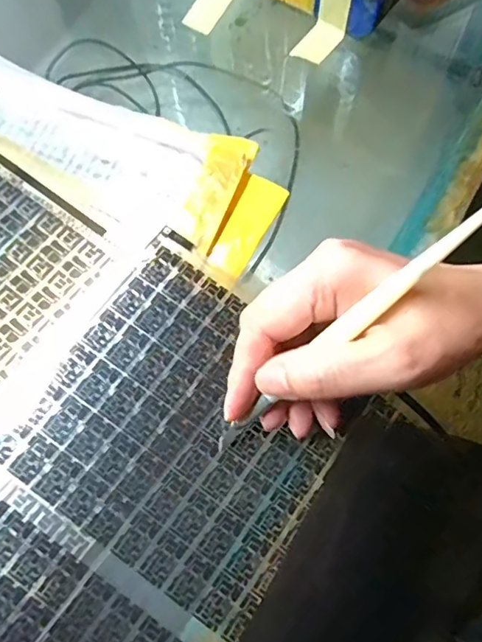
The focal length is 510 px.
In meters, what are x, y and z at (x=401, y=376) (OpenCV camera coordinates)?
(0.059, 0.020, 0.181)

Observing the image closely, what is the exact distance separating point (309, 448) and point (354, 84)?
10.39 inches

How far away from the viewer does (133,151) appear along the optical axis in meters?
0.296

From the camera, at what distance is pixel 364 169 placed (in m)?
0.524

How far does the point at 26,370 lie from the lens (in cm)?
24.6

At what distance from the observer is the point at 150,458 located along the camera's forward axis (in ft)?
0.758

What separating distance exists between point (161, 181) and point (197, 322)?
8.5 cm

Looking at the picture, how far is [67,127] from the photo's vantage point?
30.6 centimetres

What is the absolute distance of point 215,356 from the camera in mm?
251

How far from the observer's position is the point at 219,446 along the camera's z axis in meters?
0.235

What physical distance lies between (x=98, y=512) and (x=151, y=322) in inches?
3.63

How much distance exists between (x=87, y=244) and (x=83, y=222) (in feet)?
0.047

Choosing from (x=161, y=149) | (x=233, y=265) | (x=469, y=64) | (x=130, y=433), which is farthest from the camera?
(x=469, y=64)

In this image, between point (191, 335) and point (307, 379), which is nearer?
point (307, 379)

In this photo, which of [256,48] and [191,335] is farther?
[256,48]

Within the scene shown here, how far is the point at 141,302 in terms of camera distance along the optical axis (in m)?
0.258

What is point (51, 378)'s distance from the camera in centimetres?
24.3

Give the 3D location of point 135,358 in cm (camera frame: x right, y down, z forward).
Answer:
(-5.1, 1.9, 24.8)

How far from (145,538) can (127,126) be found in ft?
0.737

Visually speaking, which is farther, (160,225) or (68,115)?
(68,115)

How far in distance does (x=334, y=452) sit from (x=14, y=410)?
15.1 centimetres

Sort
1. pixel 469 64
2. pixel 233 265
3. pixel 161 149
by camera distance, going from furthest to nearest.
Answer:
1. pixel 469 64
2. pixel 161 149
3. pixel 233 265

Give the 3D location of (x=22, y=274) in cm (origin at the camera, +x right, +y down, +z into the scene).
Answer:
(-11.1, -2.3, 26.6)
